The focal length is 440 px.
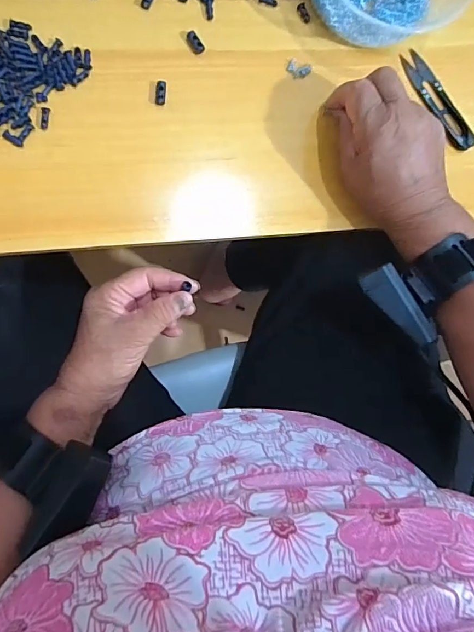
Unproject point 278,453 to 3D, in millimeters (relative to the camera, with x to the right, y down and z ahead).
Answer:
(27, 92, 319)

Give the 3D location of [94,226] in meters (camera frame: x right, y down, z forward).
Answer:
(-0.116, -0.073, 0.337)

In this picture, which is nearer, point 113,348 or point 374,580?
point 374,580

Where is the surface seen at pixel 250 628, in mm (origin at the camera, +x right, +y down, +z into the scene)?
(4, 127, 199)

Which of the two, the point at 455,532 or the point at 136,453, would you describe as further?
the point at 136,453

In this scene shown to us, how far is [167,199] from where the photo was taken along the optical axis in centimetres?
35.4

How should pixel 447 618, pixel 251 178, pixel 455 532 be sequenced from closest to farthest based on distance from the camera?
pixel 447 618 < pixel 455 532 < pixel 251 178

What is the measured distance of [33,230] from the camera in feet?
1.06

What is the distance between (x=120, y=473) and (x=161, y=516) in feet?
0.26

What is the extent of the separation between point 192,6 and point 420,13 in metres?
0.20

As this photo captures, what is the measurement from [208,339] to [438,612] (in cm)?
68.0

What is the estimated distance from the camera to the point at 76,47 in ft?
1.05

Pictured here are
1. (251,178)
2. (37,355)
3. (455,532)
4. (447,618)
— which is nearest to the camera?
(447,618)

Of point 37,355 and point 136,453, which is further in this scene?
point 37,355

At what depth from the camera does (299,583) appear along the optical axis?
0.22 m

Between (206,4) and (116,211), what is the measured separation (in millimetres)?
196

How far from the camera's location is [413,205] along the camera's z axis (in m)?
0.34

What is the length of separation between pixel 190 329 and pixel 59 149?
555 mm

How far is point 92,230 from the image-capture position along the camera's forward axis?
0.34 m

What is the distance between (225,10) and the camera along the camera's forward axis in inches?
13.82

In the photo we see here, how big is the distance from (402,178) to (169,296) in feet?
0.65

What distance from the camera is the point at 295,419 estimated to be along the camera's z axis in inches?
14.14

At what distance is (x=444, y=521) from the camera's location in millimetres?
233
